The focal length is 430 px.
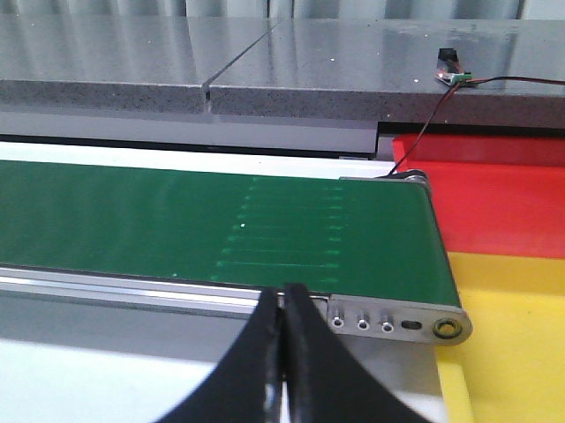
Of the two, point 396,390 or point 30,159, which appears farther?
point 30,159

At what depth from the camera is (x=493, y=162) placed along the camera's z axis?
0.54 meters

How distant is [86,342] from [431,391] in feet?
0.79

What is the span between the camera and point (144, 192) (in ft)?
1.20

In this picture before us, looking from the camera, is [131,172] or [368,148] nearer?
[131,172]

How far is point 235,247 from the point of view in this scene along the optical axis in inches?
11.72

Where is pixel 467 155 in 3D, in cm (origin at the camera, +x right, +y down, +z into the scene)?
(22.6, -5.8, 53.9)

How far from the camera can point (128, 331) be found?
0.32 meters

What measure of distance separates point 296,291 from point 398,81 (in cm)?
49.6

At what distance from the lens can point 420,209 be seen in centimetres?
33.3

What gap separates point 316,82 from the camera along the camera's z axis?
553mm

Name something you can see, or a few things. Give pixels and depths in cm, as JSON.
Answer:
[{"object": "small wired board", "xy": [450, 71], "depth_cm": 53.9}, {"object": "yellow tray", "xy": [511, 344], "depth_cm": 30.1}, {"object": "red tray", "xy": [504, 207], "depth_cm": 45.5}]

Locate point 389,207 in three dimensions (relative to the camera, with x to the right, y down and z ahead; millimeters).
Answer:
(81, 4, 336)

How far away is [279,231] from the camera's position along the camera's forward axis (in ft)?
1.03

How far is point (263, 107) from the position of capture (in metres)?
0.55

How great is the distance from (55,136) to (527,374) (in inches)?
25.33

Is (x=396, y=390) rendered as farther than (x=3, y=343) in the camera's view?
No

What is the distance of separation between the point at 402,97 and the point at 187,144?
0.30 meters
